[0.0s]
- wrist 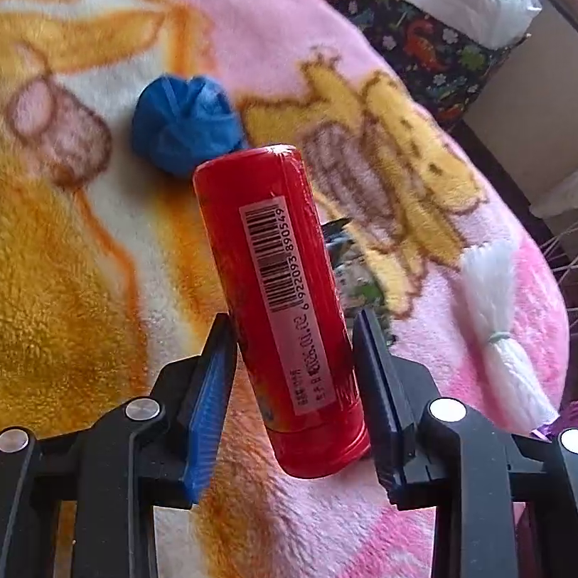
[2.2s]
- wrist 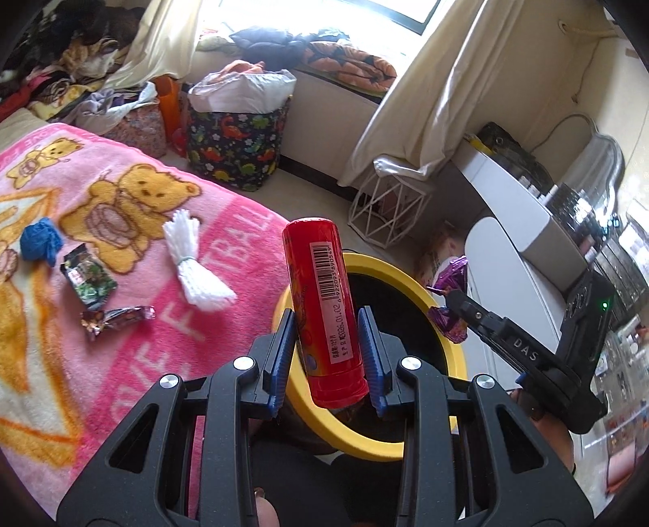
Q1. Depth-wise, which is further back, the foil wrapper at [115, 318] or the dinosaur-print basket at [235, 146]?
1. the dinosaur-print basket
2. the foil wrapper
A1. 1

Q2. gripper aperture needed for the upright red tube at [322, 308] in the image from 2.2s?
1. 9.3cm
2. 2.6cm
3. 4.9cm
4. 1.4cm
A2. 2

